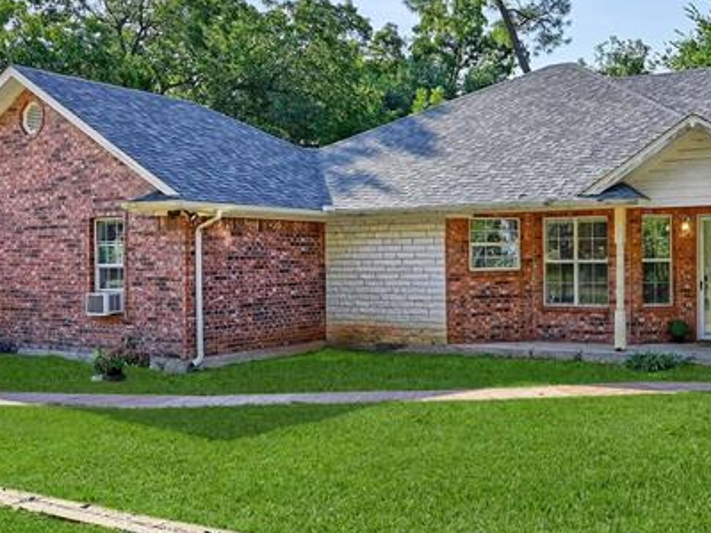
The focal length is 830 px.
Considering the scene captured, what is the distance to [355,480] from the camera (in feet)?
22.1

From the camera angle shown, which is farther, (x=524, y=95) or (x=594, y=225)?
(x=524, y=95)

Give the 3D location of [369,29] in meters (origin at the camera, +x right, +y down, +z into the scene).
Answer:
(0.75, -9.20, 32.91)

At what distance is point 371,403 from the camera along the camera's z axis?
1018 centimetres

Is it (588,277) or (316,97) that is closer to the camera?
(588,277)

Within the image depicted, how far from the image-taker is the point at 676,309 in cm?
1388

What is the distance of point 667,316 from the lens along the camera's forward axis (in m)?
13.9

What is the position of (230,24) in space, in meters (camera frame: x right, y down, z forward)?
(-3.81, -7.90, 28.52)

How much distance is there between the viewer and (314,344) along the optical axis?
52.8 ft

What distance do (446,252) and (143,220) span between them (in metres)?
5.02

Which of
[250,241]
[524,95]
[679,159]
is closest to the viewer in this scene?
[679,159]

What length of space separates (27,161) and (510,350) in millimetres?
9158

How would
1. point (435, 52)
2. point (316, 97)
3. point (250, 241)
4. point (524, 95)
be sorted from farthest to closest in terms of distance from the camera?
point (435, 52) > point (316, 97) > point (524, 95) > point (250, 241)

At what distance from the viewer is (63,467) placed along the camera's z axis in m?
7.80

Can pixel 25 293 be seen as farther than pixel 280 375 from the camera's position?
Yes

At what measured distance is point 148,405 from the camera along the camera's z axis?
10.9 metres

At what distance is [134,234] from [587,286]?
7632mm

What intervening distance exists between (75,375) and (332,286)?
4.69m

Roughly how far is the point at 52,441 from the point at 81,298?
22.4 feet

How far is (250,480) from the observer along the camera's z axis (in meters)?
6.97

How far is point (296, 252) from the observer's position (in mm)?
15911

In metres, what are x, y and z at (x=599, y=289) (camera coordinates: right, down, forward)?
(4.32, 0.42, 14.17)

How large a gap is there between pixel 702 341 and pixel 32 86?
12190mm
